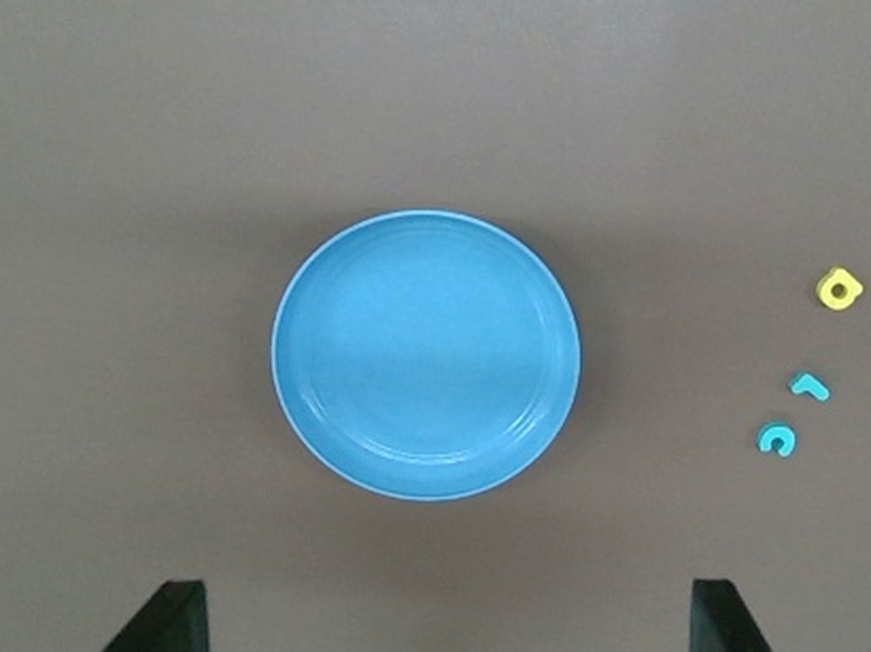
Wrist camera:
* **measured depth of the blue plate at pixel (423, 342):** 0.550 metres.
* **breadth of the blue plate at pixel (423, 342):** 0.197 metres.
